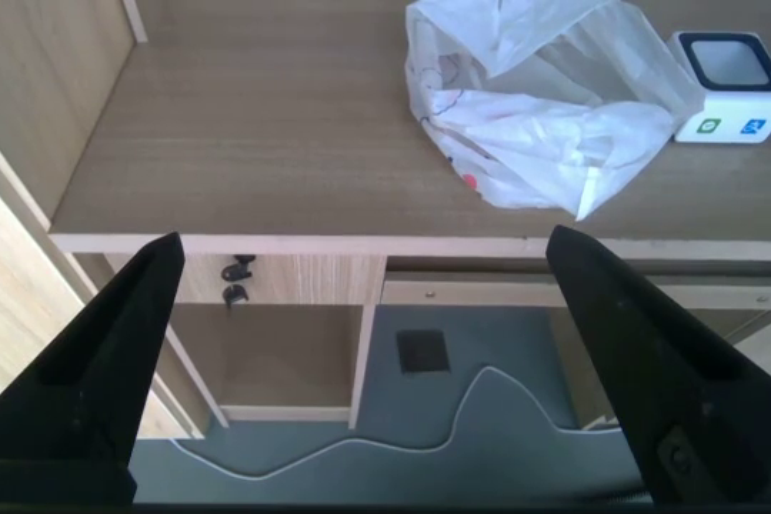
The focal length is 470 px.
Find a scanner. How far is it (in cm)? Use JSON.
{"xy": [727, 86], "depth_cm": 46.0}
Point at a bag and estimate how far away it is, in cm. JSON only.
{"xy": [548, 86], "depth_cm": 53.1}
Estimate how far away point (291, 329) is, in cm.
100.3
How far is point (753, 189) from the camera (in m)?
0.462
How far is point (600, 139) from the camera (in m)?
0.373
